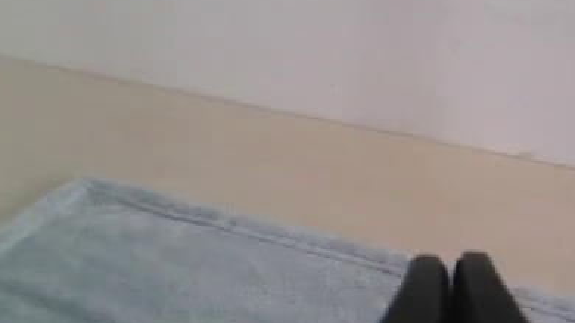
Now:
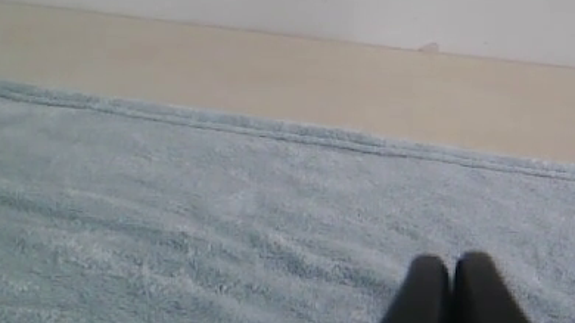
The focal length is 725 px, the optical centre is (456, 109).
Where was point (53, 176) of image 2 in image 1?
[180, 308]
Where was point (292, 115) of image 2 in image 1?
[397, 242]
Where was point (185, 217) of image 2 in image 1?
out of view
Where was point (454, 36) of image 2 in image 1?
[553, 151]
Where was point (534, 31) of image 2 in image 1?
out of view
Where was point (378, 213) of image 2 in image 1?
out of view
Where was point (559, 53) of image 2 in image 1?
out of view
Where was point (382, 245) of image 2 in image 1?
out of view
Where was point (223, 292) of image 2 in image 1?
out of view
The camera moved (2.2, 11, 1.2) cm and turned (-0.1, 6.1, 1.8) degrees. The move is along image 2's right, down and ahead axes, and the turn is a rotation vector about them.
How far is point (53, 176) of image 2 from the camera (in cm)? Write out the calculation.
Same point in image 1: (180, 308)
Lens distortion: small
With the camera's turn undone = (180, 308) rotated by (0.1, -6.1, -1.8) degrees = (95, 326)
Shift in y = 326 - 176 = 150 px
Pixels from centre = 326 - 109 = 217 px
Depth = (focal length * move down - pixels from centre * move ahead) / shift = (725 * 11 - 217 * 1.2) / 150 = (7975 - 260.4) / 150 = 7714.6 / 150 = 51.4 cm
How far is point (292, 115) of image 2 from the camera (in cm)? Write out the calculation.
Same point in image 1: (397, 242)
Lens distortion: small
With the camera's turn undone = (397, 242) rotated by (0.1, -6.1, -1.8) degrees = (323, 246)
Shift in y = 246 - 115 = 131 px
Pixels from centre = 246 - 109 = 137 px
Depth = (focal length * move down - pixels from centre * move ahead) / shift = (725 * 11 - 137 * 1.2) / 131 = (7975 - 164.4) / 131 = 7810.6 / 131 = 59.6 cm
